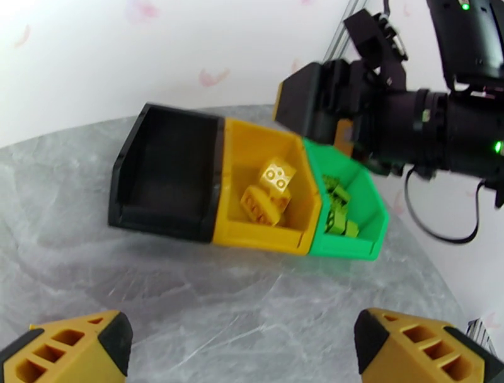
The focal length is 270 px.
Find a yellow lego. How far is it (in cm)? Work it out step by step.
Pixel: (256, 202)
Endpoints: (248, 215), (270, 199)
Span in the image = sqrt((270 - 248)**2 + (215 - 199)**2) = 27 px
Actual span ~ 3.6 cm
Distance = focal length * actual span / span in the image = 270 * 3.6 / 27 = 36.0 cm
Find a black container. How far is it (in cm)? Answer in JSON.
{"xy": [165, 189], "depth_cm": 35.3}
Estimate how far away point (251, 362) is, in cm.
23.7
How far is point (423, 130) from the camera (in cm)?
13.6
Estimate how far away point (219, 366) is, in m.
0.226
